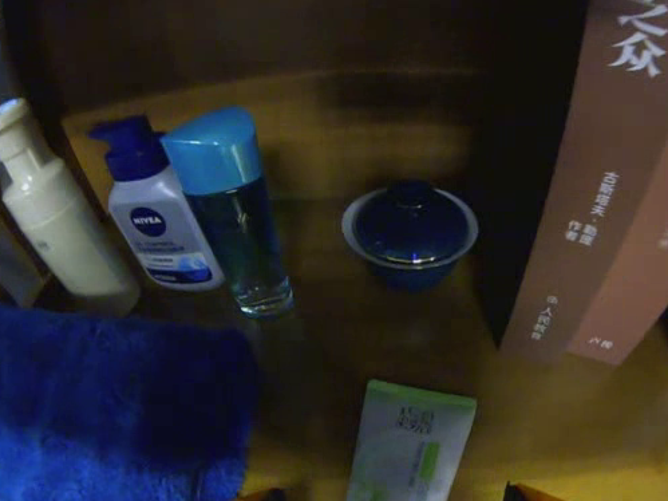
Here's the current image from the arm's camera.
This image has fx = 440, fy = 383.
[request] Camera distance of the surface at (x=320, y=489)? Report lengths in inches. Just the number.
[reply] 6.8
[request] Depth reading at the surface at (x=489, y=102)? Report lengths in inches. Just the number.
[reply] 10.3
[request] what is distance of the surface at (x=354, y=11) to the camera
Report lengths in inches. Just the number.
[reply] 9.1
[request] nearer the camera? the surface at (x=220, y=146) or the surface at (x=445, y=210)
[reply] surface at (x=220, y=146)
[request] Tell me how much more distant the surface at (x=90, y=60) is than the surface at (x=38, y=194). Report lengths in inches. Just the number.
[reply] 2.4
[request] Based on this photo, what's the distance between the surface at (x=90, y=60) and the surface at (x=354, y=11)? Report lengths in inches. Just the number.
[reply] 7.7
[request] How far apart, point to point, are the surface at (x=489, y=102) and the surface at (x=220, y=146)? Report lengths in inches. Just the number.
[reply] 7.1
